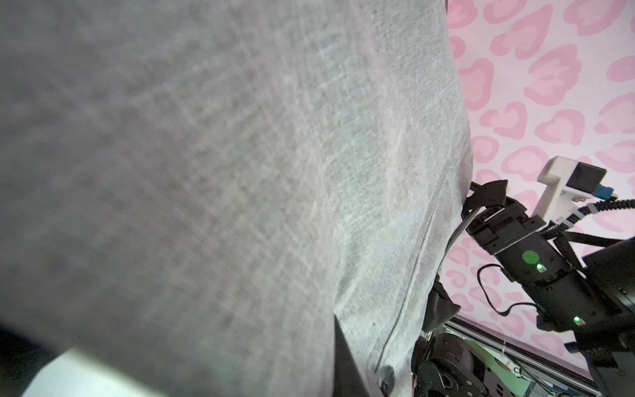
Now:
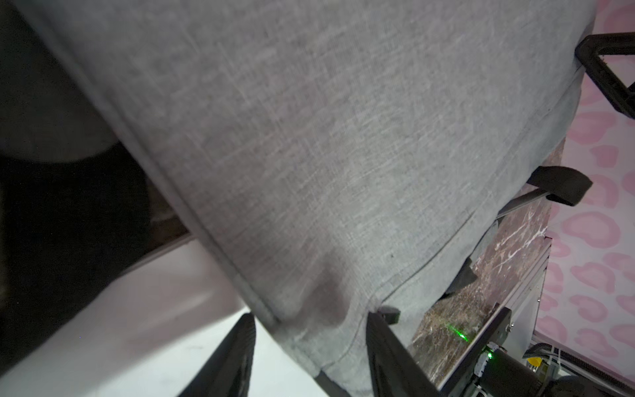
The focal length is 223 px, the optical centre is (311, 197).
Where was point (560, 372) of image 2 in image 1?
[445, 331]
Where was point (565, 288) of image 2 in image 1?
[445, 268]
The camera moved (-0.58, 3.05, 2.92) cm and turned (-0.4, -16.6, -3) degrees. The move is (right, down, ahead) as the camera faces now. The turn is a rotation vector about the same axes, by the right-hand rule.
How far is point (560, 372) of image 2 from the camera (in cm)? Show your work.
In image 1: (445, 331)
Lens distortion: small, but non-square pixels can throw off triangulation
Estimated depth ≈ 53.5 cm
